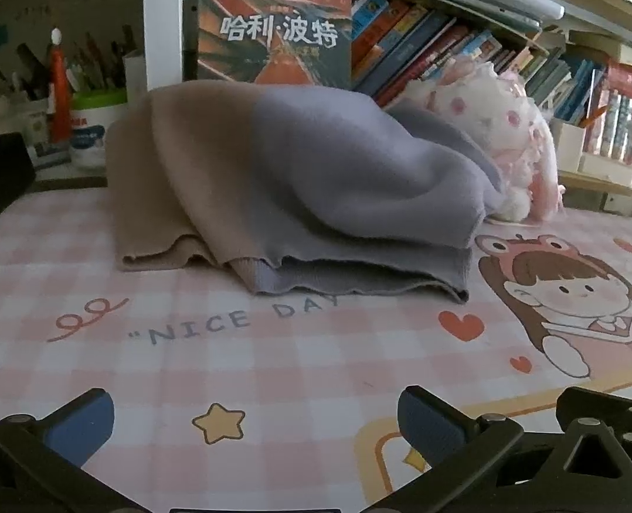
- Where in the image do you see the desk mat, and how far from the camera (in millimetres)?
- 285,373, 239 mm
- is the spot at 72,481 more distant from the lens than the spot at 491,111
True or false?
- False.
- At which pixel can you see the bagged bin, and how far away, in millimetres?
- I can't answer that: there isn't a bagged bin in the photo.
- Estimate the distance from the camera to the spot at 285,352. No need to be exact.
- It's 255 mm away.
